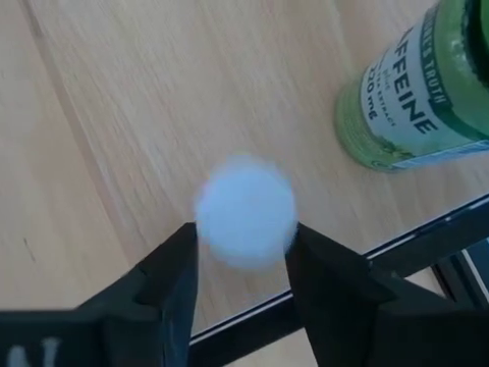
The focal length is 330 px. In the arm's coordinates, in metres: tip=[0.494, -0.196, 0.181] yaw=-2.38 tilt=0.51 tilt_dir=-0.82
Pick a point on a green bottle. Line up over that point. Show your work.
Green bottle: pixel (439, 103)
Where the gripper would land: (241, 236)
Error right in the picture ≈ 0.049 m
Error up in the picture ≈ 0.034 m
Picture right, in the arm's axes = (cos(yaw), sin(yaw)) = (cos(-2.38), sin(-2.38)) = (-0.724, -0.690)
Picture up, in the arm's axes = (-sin(yaw), cos(yaw)) = (0.690, -0.724)
Move = error right × picture right + error up × picture up = 0.049 × (-0.724, -0.690) + 0.034 × (0.690, -0.724) = (-0.012, -0.058) m
New position = tip + move = (0.494, -0.196) + (-0.012, -0.058) = (0.482, -0.254) m
Distance to move = √((-0.012)² + (-0.058)²) = 0.059 m
Lined up before moving (within 0.02 m)? 0.059 ≥ 0.02, so no
